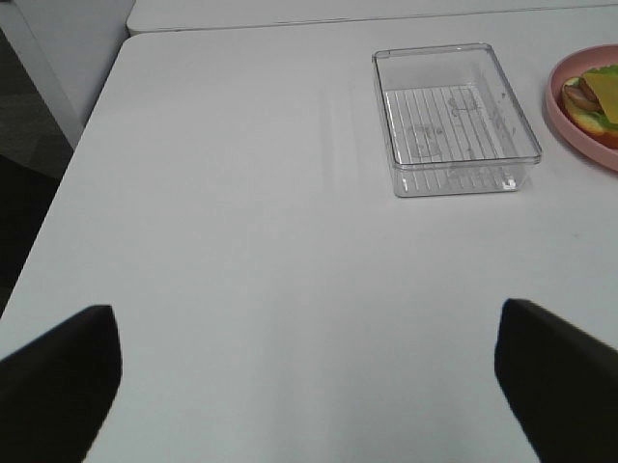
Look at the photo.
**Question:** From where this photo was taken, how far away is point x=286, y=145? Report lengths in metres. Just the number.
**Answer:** 0.527

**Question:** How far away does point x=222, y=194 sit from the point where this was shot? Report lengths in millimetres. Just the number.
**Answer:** 484

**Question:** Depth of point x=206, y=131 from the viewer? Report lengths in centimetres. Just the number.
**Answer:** 54.9

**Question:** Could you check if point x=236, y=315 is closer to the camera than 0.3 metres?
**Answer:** No

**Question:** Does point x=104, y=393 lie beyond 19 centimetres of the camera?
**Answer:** No

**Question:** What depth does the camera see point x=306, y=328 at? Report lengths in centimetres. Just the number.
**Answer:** 38.4

